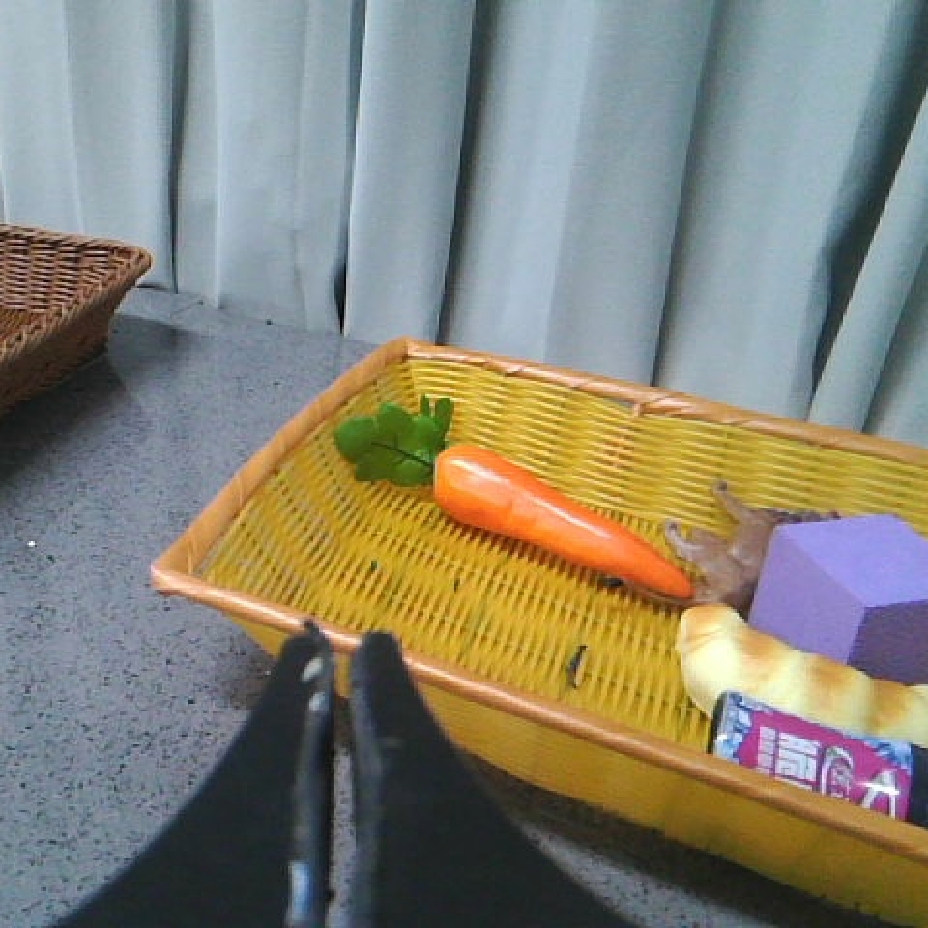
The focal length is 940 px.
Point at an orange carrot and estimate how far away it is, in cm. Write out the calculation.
Location: (482, 488)
Edges: (433, 470), (660, 553)
Size in the image = sqrt((660 - 433)**2 + (553 - 470)**2) = 242 px
Physical size ~ 12.2 cm
Depth = focal length * physical size / size in the image = 940 * 12.2 / 242 = 47.4 cm
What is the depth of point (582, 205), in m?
0.655
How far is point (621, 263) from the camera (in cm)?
66.7
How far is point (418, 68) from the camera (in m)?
0.658
